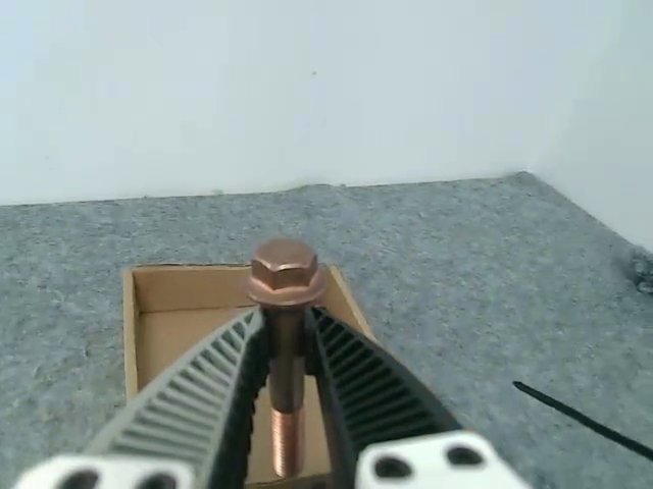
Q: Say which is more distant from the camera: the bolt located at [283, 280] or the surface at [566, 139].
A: The surface at [566, 139].
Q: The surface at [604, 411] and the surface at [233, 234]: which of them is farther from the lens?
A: The surface at [233, 234].
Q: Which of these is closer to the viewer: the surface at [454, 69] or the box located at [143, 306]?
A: The box located at [143, 306].
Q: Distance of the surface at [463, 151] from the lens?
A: 602 millimetres.
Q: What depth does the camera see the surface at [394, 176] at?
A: 576 millimetres.
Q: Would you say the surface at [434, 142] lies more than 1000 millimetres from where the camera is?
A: Nope.
